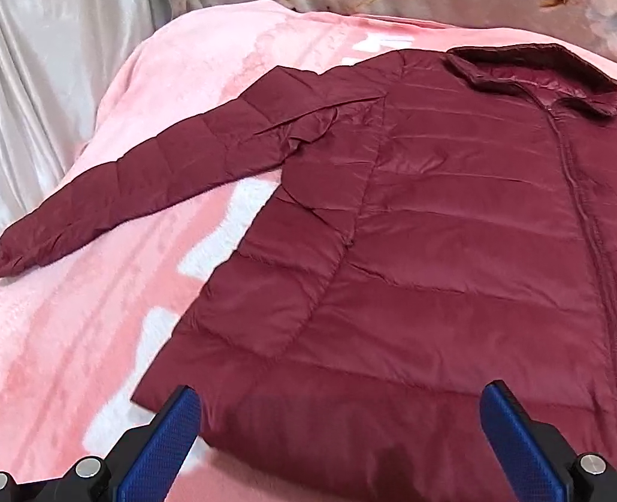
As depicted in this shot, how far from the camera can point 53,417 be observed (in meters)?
0.205

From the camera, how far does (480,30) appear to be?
53.8cm

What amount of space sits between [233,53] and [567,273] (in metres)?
0.532

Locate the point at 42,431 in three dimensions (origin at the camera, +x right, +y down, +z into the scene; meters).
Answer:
(-0.203, 0.125, 0.198)

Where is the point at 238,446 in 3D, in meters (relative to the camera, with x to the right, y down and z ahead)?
(-0.035, 0.091, 0.156)

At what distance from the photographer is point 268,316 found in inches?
8.37

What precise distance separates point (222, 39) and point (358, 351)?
556 mm

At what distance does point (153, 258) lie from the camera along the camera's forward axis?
29.2 cm

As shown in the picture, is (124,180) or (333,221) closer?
(333,221)

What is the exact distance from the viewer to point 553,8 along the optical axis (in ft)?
1.441

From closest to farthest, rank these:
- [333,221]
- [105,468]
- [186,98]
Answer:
[105,468] → [333,221] → [186,98]

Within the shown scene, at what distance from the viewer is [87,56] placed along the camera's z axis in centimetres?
48.6

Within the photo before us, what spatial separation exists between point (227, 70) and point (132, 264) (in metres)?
0.346

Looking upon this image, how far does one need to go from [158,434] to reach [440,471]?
0.118 meters

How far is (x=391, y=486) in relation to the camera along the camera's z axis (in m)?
0.131

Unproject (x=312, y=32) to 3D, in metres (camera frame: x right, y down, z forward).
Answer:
(-0.001, -0.377, 0.557)

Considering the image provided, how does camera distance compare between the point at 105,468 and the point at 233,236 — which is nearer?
the point at 105,468

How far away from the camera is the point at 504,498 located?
0.114m

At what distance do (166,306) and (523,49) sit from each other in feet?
1.738

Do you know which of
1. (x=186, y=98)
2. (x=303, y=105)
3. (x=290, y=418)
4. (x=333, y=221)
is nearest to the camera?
(x=290, y=418)

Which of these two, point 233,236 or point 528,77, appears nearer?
point 233,236

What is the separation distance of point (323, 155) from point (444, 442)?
0.852 feet

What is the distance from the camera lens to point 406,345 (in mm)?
184
